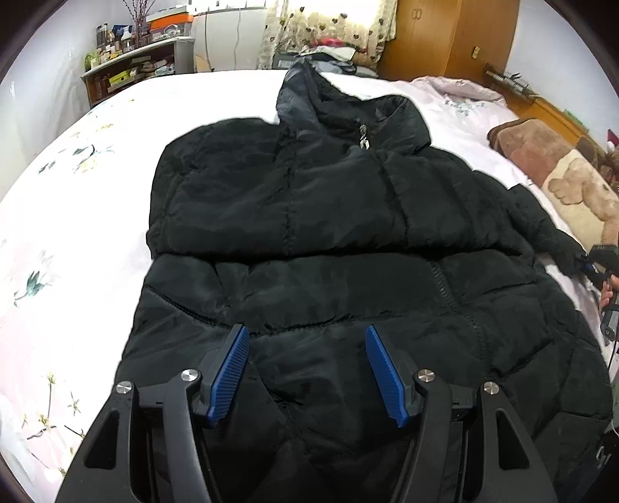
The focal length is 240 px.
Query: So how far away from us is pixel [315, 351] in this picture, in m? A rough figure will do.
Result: 0.11 meters
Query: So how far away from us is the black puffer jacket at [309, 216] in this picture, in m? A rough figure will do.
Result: 0.16 meters
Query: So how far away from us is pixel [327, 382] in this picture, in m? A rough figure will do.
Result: 0.10 meters
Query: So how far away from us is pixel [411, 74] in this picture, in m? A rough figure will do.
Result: 1.05 meters
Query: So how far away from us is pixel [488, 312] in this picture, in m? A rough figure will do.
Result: 0.15 meters
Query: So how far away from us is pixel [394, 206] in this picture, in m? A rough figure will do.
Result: 0.18 meters
